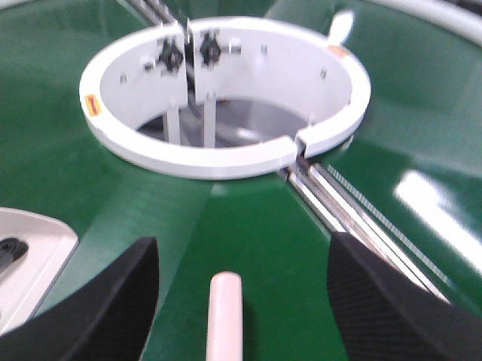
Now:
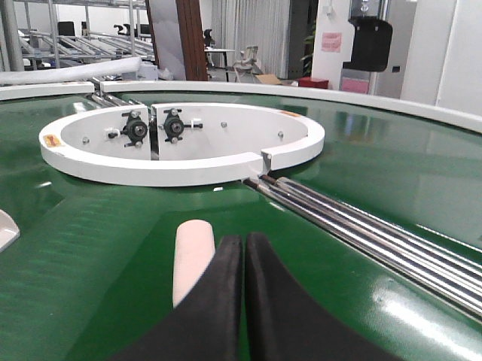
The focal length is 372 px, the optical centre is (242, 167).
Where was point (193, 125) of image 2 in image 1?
[231, 48]
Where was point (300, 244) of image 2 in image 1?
[319, 274]
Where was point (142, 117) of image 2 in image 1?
[178, 42]
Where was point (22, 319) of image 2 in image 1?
hidden
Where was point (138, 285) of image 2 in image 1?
[179, 317]
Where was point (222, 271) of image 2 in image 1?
on the gripper
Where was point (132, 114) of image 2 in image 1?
[167, 43]
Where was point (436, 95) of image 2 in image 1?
out of view
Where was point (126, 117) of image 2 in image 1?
[161, 46]
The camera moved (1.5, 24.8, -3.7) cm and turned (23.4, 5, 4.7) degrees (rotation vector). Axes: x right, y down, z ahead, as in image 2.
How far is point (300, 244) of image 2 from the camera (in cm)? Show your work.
Match in image 1: (319, 274)
Lens distortion: small
With the camera's turn undone = (319, 274) rotated by (-23.4, -5, -4.7) degrees = (317, 461)
Disparity in y = 461 - 244 = 217 px
Pixels from centre = 461 - 167 = 294 px
Depth = (focal length * move down - pixels from centre * move ahead) / disparity = (372 * 24.8 - 294 * (-3.7)) / 217 = (9225.6 - (-1087.8)) / 217 = 10313.4 / 217 = 47.5 cm
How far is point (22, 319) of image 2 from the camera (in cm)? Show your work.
Match in image 1: hidden, so can't triangulate
Depth by eye ≈ 33.8 cm
